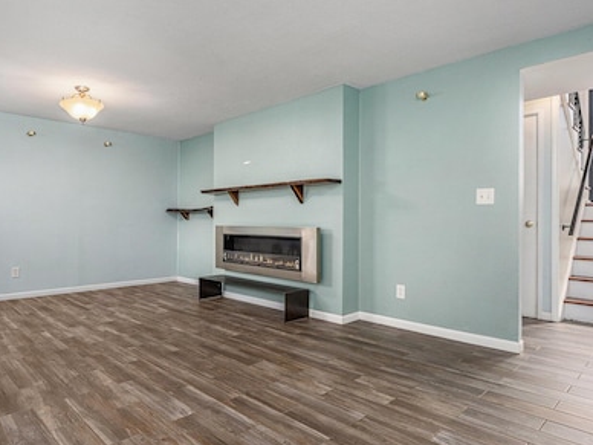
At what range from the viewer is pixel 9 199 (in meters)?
4.60

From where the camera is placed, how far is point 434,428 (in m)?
2.03

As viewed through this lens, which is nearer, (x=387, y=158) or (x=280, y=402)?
(x=280, y=402)

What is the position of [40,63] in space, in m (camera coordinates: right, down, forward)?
(-2.28, -1.41, 3.10)

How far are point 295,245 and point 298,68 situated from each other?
1.89 m

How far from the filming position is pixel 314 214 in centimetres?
425

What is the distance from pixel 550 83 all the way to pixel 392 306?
2409 millimetres

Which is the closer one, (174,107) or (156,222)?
(174,107)

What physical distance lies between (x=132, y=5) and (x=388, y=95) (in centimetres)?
258

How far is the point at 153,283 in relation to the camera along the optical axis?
6.05 meters

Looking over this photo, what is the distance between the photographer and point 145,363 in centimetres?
269

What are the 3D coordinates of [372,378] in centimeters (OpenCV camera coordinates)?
(48, 103, 261)

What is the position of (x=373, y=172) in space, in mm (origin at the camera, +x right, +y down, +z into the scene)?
(773, -532, 4114)

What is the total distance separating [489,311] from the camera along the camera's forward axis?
3.42 m

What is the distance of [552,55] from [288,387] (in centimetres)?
308

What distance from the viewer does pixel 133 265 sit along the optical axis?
19.4 ft

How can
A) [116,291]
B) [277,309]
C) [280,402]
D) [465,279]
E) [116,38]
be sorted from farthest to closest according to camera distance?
1. [116,291]
2. [277,309]
3. [465,279]
4. [116,38]
5. [280,402]

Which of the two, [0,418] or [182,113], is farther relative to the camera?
[182,113]

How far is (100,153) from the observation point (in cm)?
548

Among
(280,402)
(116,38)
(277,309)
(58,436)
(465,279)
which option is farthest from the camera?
(277,309)

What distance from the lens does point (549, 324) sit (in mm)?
4222

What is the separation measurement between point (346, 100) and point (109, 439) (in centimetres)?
353

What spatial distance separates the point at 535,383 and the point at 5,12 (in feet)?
14.0
